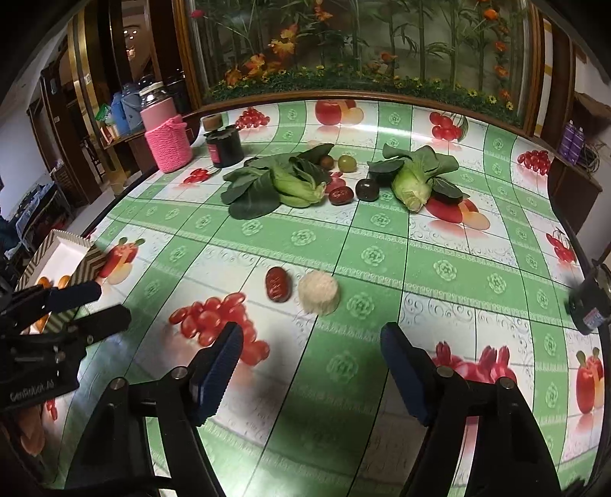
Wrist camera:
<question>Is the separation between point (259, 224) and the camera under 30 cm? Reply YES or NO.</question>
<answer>YES.</answer>
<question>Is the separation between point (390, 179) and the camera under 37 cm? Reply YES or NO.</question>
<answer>YES.</answer>
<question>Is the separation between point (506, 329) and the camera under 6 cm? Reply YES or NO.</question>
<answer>NO.</answer>
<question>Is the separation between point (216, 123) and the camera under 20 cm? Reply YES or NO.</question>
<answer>NO.</answer>
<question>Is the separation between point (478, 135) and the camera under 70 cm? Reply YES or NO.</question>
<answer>YES.</answer>
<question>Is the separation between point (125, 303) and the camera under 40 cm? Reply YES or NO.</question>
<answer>YES.</answer>
